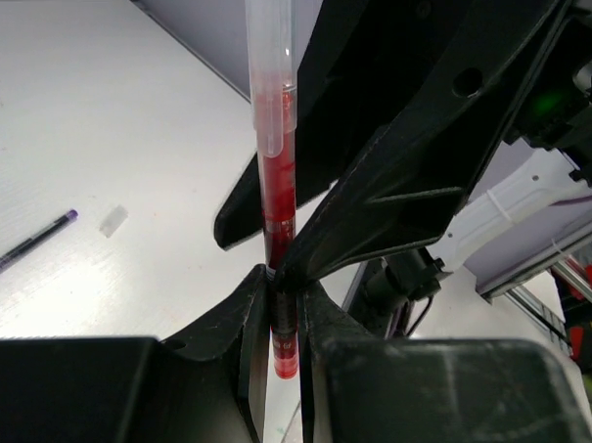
The distance from the camera to the point at (26, 7) comes out to 609 millimetres.
From the lens, the point at (18, 84) is about 507 millimetres away.
Of the point at (331, 91) and the point at (318, 224), the one nearer the lens is the point at (318, 224).
Measured from the camera, the point at (415, 375) is 32 millimetres away.
From where the picture was taken, the point at (178, 282) is about 456 millimetres away.
